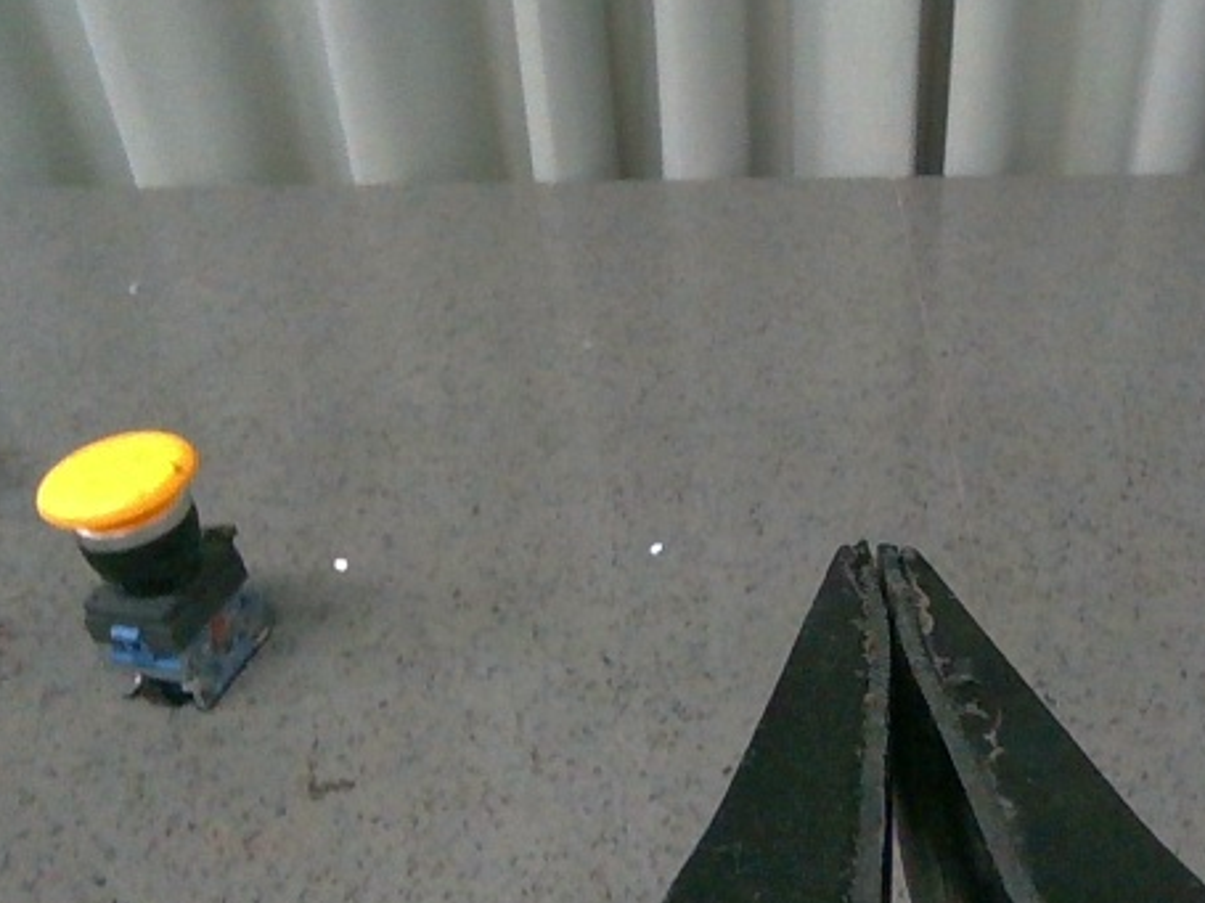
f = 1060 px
Q: How wide does the yellow button measure? A rough figure will do. Write numbers in words.
A: four centimetres
